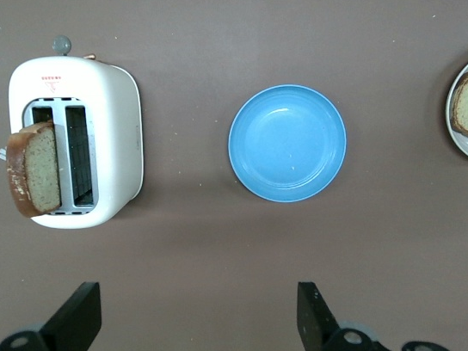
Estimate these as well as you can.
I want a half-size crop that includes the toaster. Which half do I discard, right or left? right
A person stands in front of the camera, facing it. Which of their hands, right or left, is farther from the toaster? left
